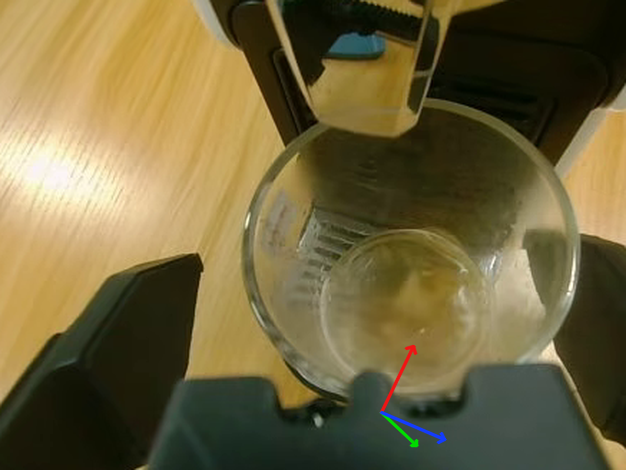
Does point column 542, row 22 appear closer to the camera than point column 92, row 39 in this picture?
Yes

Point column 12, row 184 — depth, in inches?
Point column 12, row 184 sits about 10.4 inches away.

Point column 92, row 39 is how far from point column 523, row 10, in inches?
Just about 11.6 inches.

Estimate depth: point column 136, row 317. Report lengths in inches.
That's 3.7 inches.

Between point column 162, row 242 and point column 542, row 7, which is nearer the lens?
The closer one is point column 542, row 7.

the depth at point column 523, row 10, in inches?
It's 3.1 inches away.

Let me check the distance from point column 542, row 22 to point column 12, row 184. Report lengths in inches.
11.1 inches

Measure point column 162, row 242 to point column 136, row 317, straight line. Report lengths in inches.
About 5.7 inches apart.

